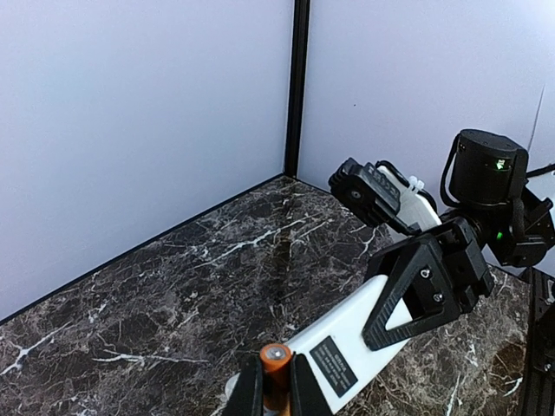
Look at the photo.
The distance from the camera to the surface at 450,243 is 19 centimetres.
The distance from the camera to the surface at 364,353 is 16 centimetres.
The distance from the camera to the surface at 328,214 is 68 centimetres.
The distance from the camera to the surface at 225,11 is 52 centimetres.
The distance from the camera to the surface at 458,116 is 54 centimetres.
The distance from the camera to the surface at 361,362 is 16 centimetres.
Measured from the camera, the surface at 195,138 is 61 centimetres away.
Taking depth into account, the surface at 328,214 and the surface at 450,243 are 49 centimetres apart.
